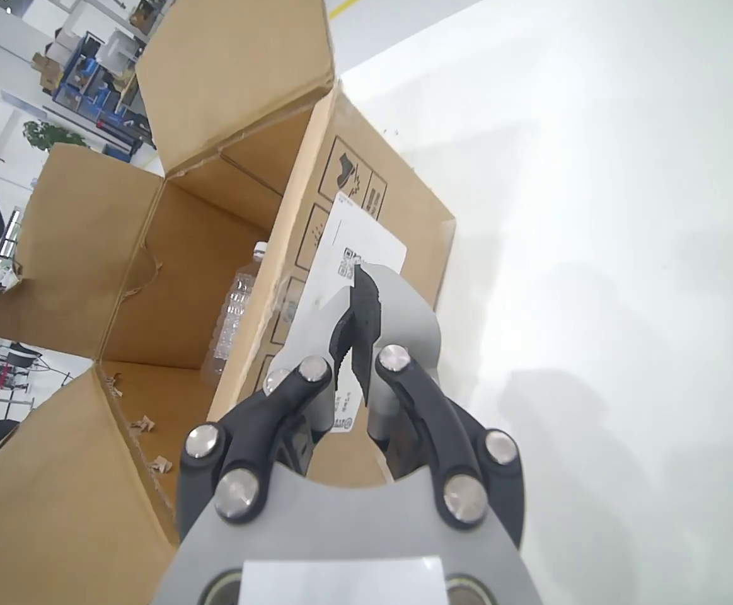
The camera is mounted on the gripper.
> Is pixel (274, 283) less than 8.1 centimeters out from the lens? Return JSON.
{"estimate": false}
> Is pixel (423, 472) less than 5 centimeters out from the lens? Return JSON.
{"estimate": false}
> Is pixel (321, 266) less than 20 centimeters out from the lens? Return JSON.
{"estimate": true}
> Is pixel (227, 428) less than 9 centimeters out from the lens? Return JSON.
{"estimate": true}
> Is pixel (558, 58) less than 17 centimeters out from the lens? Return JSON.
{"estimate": false}
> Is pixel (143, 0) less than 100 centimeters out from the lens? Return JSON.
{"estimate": false}
